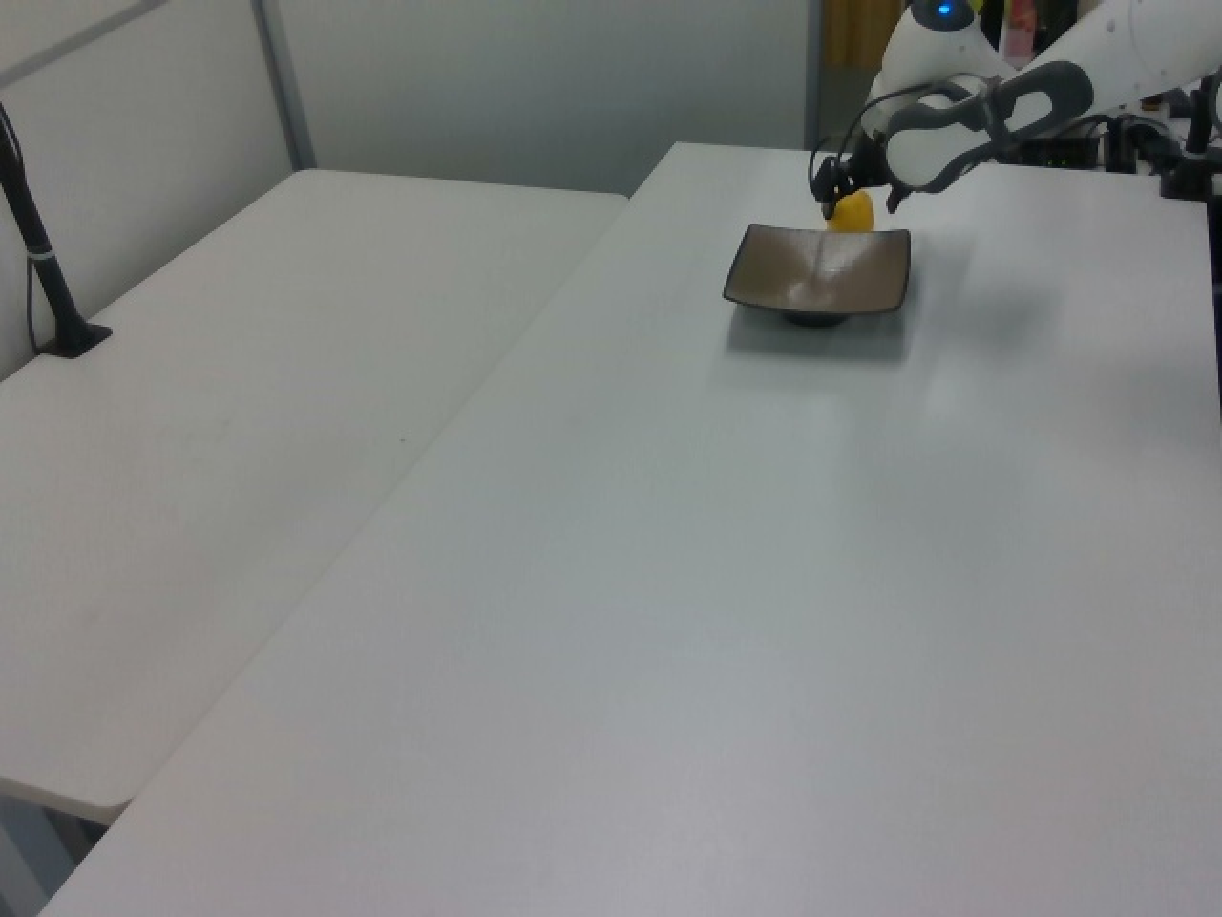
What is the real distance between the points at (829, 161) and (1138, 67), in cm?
46.7
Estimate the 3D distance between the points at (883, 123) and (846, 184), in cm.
14.2
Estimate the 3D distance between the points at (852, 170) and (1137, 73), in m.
0.448
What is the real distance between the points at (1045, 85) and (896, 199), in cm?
44.4
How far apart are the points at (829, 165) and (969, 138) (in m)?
0.298
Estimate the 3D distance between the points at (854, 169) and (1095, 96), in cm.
40.7
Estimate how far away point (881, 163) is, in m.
1.458
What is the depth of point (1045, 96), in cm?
113.8
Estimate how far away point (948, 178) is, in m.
1.275
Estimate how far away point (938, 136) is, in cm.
124.3
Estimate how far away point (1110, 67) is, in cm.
110.0
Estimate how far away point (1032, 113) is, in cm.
115.7
